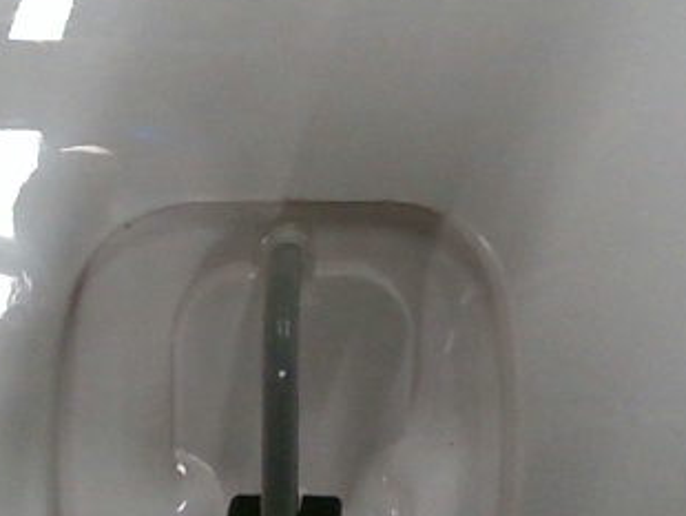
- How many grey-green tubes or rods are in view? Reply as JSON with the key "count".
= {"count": 1}
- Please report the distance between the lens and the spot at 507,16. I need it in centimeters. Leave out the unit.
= 17.8
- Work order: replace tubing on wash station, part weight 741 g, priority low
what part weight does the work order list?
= 741 g
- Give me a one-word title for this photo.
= Tube
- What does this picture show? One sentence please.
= A grey-green tube-like piece with a black part at its lower end extends over a clear, rounded-square plastic-looking object on a shiny pale surface.
